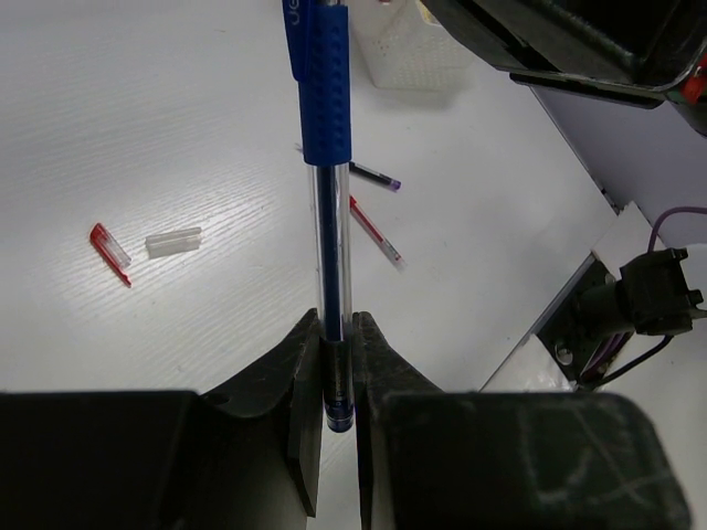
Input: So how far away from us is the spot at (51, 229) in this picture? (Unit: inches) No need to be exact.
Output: Roughly 12 in
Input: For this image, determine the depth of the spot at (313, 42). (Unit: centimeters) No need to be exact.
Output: Roughly 8 cm
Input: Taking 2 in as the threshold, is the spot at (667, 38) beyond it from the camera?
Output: Yes
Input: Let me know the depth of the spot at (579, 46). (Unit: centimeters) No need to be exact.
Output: Roughly 9 cm
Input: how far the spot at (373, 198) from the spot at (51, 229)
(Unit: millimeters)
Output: Roughly 285 mm
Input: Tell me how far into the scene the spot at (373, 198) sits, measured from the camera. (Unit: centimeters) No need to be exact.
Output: Roughly 46 cm
